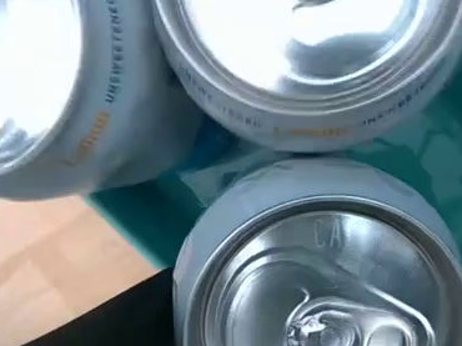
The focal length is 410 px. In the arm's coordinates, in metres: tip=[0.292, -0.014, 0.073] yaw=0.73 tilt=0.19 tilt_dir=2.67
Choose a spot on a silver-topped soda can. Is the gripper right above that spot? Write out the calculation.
Silver-topped soda can: pixel (319, 319)
Going straight down, the gripper lands at: (314, 286)
Gap right in the image ~ 0.000 m
Gap up in the image ~ 0.006 m, ignoring height (the point only appears below the landing spot because of the viewpoint)
Image right, in the arm's axes = (cos(yaw), sin(yaw)) = (cos(0.73), sin(0.73)) = (0.745, 0.667)
Image up, in the arm's axes = (-sin(yaw), cos(yaw)) = (-0.667, 0.745)
Move = gap right * image right + gap up * image up = 0.000 * (0.745, 0.667) + 0.006 * (-0.667, 0.745) = (-0.004, 0.004) m
Target = tip + move = (0.292, -0.014) + (-0.004, 0.004) = (0.288, -0.010) m
Distance to move = sqrt((-0.004)**2 + 0.004**2) = 0.006 m
Lined up (within 0.02 m)? 0.006 < 0.02, so yes
